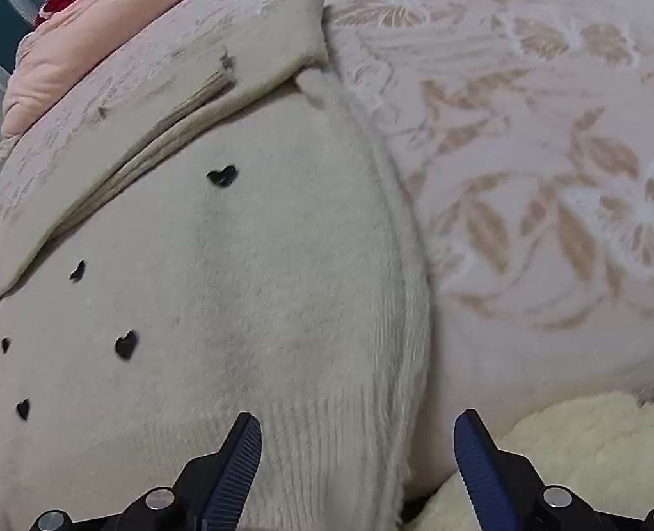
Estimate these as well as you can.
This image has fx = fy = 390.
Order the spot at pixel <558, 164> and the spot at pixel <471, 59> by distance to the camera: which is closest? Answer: The spot at pixel <558, 164>.
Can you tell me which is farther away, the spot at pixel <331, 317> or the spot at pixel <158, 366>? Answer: The spot at pixel <158, 366>.
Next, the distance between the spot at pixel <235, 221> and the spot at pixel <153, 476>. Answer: 16.1 centimetres.
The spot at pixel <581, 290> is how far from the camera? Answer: 14.5 centimetres.
